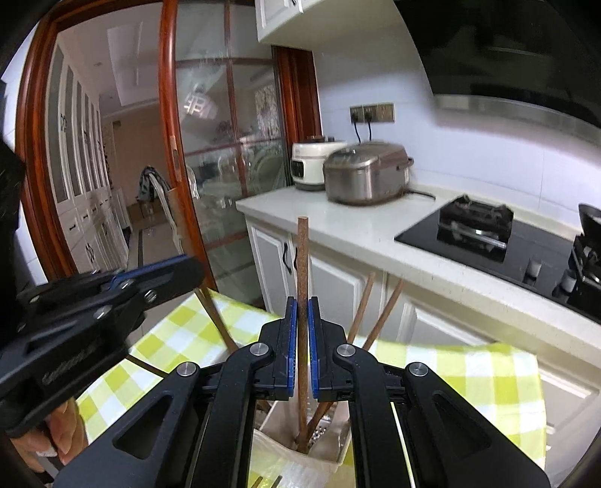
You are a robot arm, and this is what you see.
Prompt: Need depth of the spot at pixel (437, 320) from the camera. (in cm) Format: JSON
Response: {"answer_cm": 43.6}

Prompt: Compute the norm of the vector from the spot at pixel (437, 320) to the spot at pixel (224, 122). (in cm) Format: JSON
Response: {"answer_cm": 122.1}

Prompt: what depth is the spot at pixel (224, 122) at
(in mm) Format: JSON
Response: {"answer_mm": 1028}

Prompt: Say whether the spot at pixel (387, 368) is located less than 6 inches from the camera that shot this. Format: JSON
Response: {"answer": true}

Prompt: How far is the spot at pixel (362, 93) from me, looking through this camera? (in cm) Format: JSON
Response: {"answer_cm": 92.8}

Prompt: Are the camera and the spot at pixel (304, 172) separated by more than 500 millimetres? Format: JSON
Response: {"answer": true}

